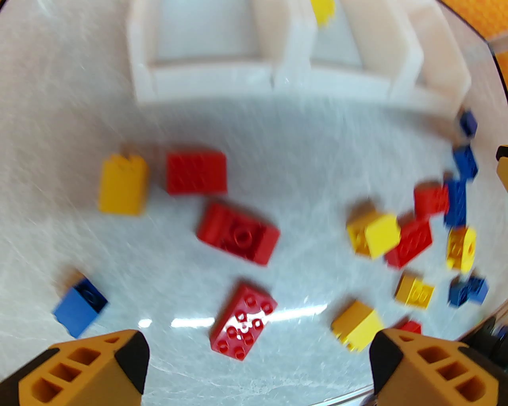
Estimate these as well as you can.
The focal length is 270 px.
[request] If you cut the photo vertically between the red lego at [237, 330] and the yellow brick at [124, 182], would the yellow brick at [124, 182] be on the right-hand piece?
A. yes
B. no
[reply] B
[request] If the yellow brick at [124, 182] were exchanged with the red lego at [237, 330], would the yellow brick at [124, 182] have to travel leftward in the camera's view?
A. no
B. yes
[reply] A
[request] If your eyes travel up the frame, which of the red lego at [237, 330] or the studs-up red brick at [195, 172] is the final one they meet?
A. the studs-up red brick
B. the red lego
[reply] A
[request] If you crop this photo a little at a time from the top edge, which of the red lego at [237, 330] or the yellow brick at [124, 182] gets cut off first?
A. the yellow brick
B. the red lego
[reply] A
